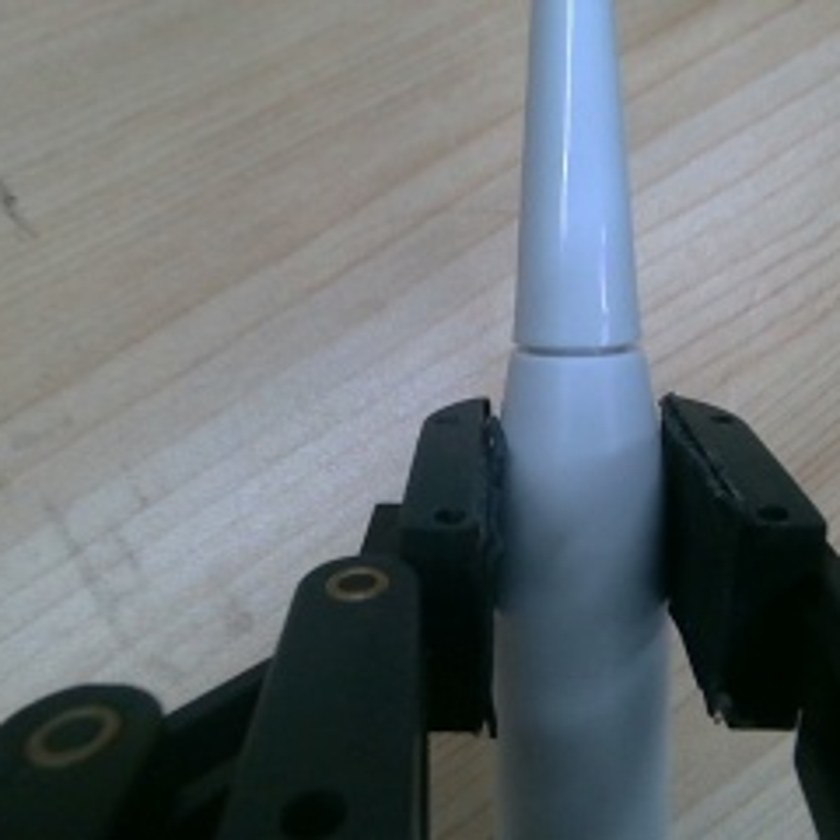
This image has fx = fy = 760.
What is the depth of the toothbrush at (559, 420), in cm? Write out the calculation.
Physical span ~ 1.9 cm
Edge pixels: (502, 420), (656, 420)
Span in the image = 656 - 502 = 154 px
Distance = focal length * physical span / span in the image = 760 * 1.9 / 154 = 9.4 cm
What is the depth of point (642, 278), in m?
0.167
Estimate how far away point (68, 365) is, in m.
0.155
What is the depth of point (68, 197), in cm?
16.0
